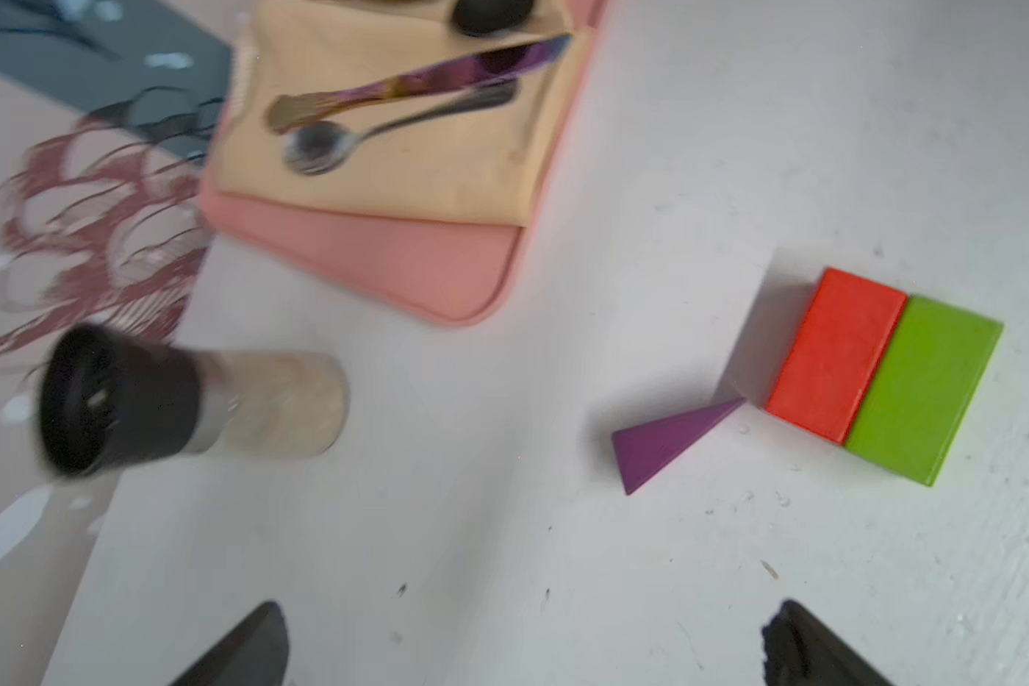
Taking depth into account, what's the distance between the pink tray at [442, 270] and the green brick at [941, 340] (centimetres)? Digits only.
23.6
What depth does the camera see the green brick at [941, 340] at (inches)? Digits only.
7.2
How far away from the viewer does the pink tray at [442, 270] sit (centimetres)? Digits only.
29.6
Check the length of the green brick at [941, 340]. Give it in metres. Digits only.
0.061
